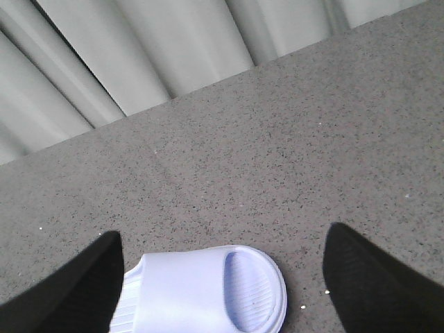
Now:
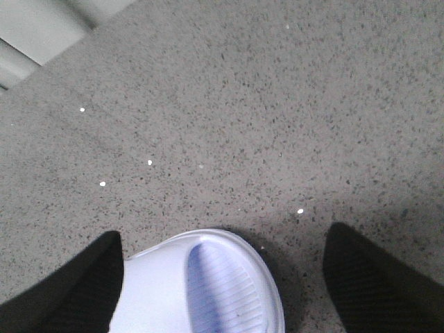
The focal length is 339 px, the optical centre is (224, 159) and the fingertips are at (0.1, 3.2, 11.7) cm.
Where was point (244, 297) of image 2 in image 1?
[260, 291]
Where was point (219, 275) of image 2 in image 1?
[244, 276]
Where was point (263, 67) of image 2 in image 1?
[299, 147]
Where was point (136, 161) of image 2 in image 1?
[192, 194]
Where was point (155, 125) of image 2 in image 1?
[211, 172]
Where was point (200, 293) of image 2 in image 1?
[228, 287]
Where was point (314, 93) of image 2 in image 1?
[332, 170]
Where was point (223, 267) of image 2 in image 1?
[248, 271]
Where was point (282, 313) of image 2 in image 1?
[285, 304]
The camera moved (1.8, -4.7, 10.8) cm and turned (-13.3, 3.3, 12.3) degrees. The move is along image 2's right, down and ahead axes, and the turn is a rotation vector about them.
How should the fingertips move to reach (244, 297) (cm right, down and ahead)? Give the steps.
In image 1: (260, 291)
Lens distortion: small
Without the rotation = (260, 291) rotated by (13.3, -3.3, -12.3) degrees = (256, 199)
Parallax in y = 199 - 297 = -98 px
Pixels from centre = 199 - 159 = 40 px
Depth = (focal length × move down - pixels from centre × move ahead) / parallax = (339 × (-4.7) - 40 × 10.8) / (-98) = (-1593.3 - 432) / (-98) = -2025.3 / (-98) = 20.7 cm
Right of the camera = (x - centre x) × depth / focal length = (244 - 224) × 20.7 / 339 = 1.2 cm
Down from the camera = (y - centre y) × depth / focal length = (297 - 159) × 20.7 / 339 = 8.4 cm
From the fingertips = (right, down, depth) - fingertips = (1.2, 8.4, 20.7) - (0.1, 3.2, 11.7) = (1.1, 5.2, 9.0) cm
Is that point where the fingertips would close? no
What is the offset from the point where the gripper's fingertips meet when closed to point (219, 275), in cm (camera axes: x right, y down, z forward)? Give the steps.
In image 1: (244, 276)
Lens distortion: small
Without the rotation = (244, 276) rotated by (13.3, -3.3, -12.3) degrees = (239, 189)
Parallax in y = 189 - 275 = -86 px
Pixels from centre = 189 - 159 = 30 px
Depth = (focal length × move down - pixels from centre × move ahead) / parallax = (339 × (-4.7) - 30 × 10.8) / (-86) = (-1593.3 - 324) / (-86) = -1917.3 / (-86) = 22.3 cm
Right of the camera = (x - centre x) × depth / focal length = (219 - 224) × 22.3 / 339 = -0.3 cm
Down from the camera = (y - centre y) × depth / focal length = (275 - 159) × 22.3 / 339 = 7.6 cm
From the fingertips = (right, down, depth) - fingertips = (-0.3, 7.6, 22.3) - (0.1, 3.2, 11.7) = (-0.4, 4.4, 10.6) cm
Is that point where the fingertips would close? no
